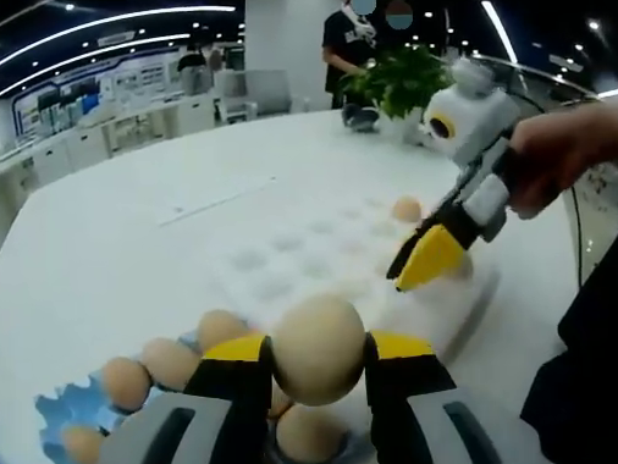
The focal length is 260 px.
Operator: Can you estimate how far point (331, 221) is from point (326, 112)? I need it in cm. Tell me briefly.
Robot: Going straight from point (326, 112) to point (331, 221) covers 107.2 centimeters.
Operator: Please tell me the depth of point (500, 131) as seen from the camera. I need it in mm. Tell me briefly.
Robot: In this image, the depth of point (500, 131) is roughly 152 millimeters.
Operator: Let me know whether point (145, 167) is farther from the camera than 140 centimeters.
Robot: No.
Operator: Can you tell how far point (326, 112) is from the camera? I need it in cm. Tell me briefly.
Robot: Seen from the camera, point (326, 112) lies at a depth of 122.6 centimeters.
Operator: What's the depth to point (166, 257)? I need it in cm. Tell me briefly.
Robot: Along the camera's viewing axis, point (166, 257) is 31.3 centimeters out.
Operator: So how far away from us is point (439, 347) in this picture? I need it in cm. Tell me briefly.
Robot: Looking through the camera, point (439, 347) is about 17.8 centimeters away.
